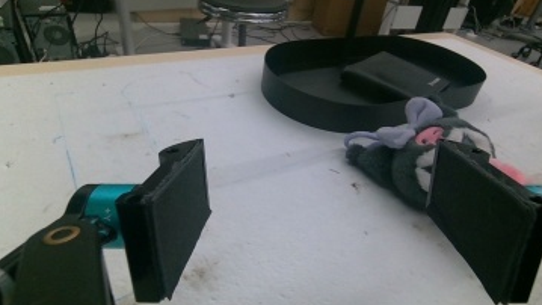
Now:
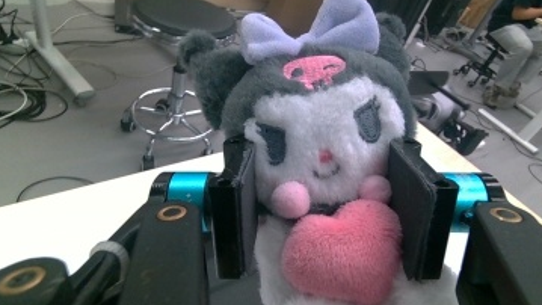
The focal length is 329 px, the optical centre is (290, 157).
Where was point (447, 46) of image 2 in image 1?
[502, 33]
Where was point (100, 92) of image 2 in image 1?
hidden
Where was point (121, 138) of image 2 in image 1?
hidden
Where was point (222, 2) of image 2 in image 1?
hidden
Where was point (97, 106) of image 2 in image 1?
hidden
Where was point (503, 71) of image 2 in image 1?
out of view
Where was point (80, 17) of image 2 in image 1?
[154, 36]
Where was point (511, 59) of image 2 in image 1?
out of view
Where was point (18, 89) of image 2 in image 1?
hidden
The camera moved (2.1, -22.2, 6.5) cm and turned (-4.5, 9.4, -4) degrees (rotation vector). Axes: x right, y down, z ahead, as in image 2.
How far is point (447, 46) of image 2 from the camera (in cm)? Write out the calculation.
Match in image 1: (502, 33)
Lens distortion: small
With the camera's turn undone = (502, 33) rotated by (4.5, -9.4, 4) degrees = (445, 28)
Shift in y = 28 - 46 = -18 px
Pixels from centre = 28 - 157 = -129 px
Depth = (focal length * move down - pixels from centre * move ahead) / shift = (329 * (-22.2) - (-129) * 6.5) / (-18) = (-7303.8 - (-838.5)) / (-18) = -6465.3 / (-18) = 359.2 cm
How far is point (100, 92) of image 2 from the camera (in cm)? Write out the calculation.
Match in image 1: hidden, so can't triangulate
Depth by eye ~ 136.9 cm
